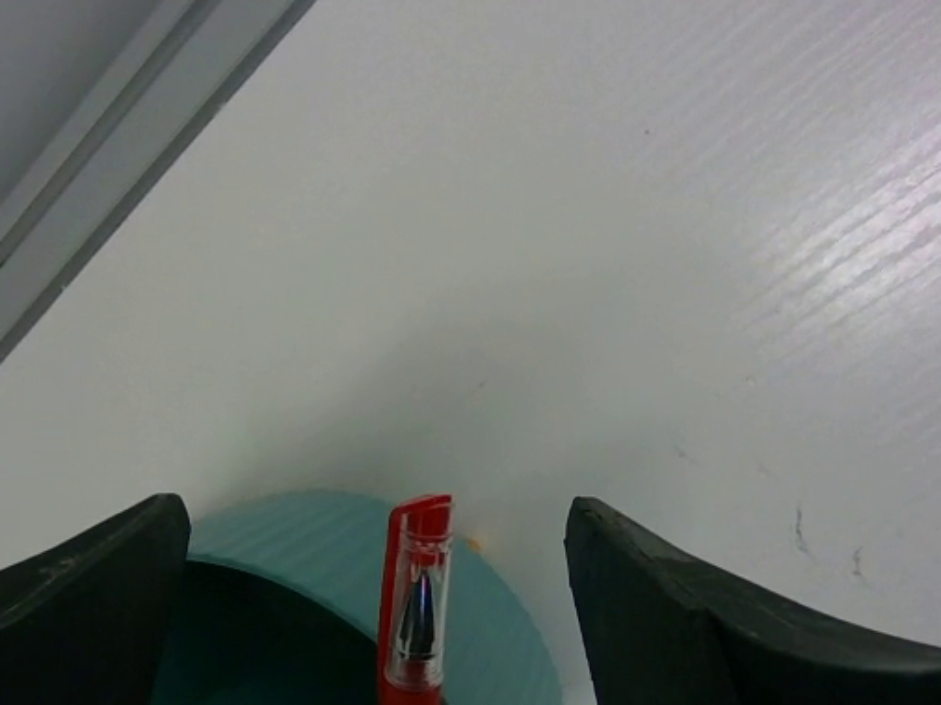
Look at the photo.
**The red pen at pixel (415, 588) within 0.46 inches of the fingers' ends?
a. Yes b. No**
b

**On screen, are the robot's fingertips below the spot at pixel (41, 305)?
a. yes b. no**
a

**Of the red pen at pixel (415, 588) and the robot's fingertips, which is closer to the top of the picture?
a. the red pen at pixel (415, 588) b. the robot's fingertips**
b

